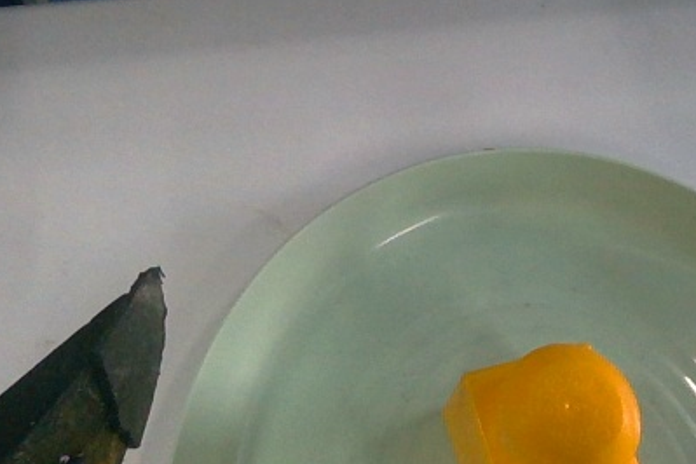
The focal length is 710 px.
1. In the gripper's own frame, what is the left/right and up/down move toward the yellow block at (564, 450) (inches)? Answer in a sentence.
The sideways and vertical offset from the gripper's axis to the yellow block at (564, 450) is 0.9 in right and 1.7 in down.
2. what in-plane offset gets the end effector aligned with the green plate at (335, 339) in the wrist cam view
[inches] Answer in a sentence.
Aiming the tool tip at the green plate at (335, 339) without moving forward requires 0.9 in left and 2.7 in down.
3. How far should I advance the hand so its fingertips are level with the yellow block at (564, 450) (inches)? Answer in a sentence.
The axial distance from the jaws to the yellow block at (564, 450) is 0.4 in.
